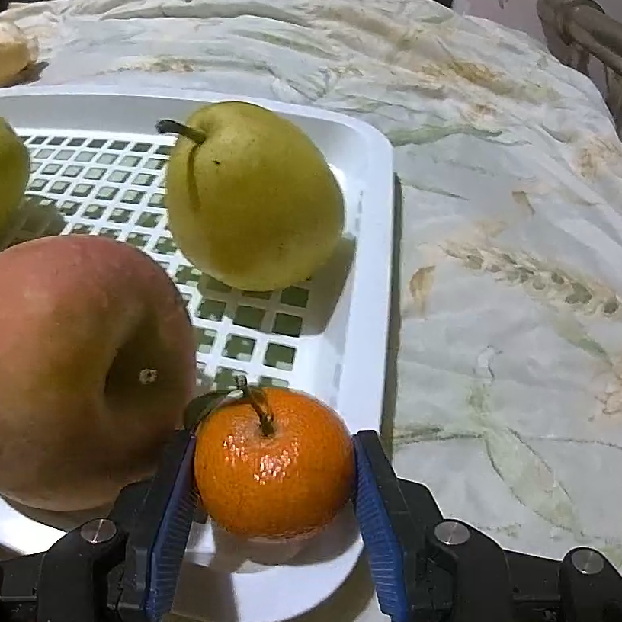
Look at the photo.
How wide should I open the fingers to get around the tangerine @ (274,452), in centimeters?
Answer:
3.7
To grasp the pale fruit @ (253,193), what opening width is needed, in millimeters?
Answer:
67
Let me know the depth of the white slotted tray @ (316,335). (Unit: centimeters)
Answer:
18.1
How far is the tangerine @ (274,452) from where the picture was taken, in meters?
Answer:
0.097
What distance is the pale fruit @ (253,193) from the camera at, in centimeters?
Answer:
14.8
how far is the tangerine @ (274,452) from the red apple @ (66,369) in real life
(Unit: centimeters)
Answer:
4.7
